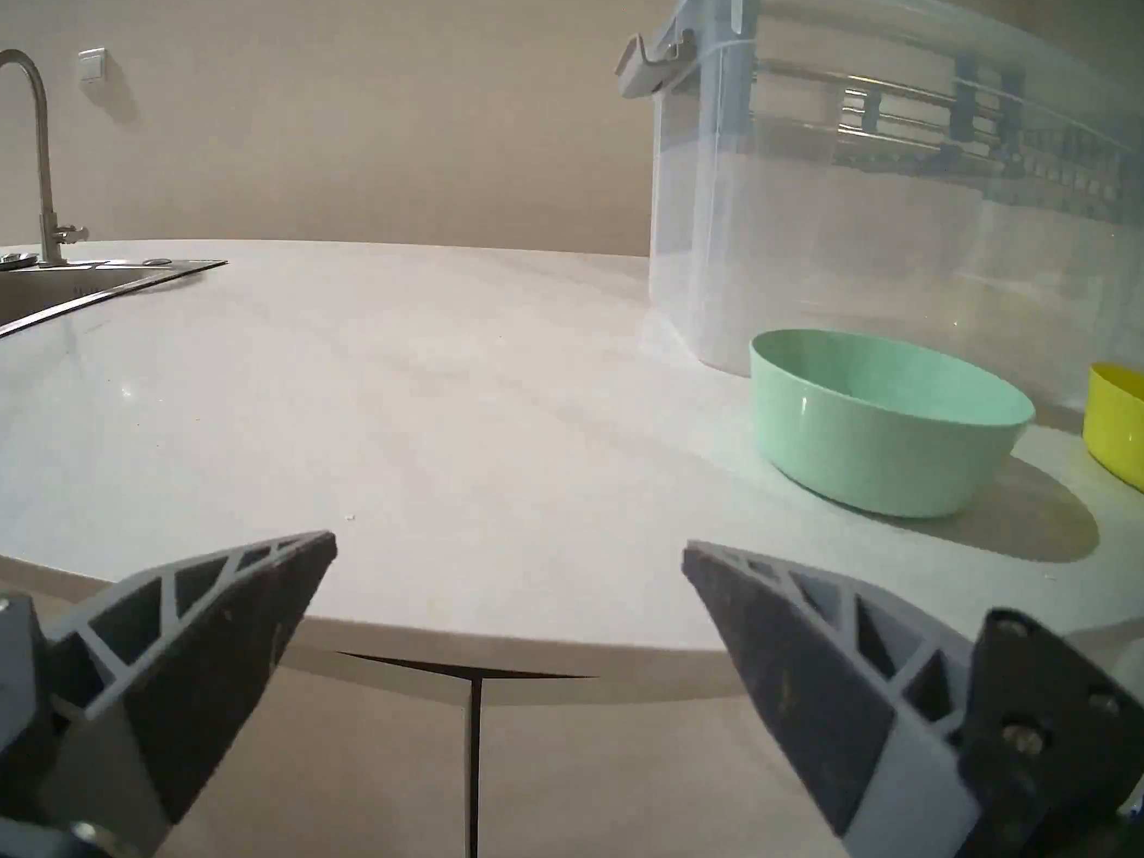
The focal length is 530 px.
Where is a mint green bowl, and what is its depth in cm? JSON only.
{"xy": [883, 425], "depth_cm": 16.6}
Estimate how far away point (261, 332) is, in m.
0.38
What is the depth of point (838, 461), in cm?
18.4
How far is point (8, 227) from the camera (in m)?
1.16
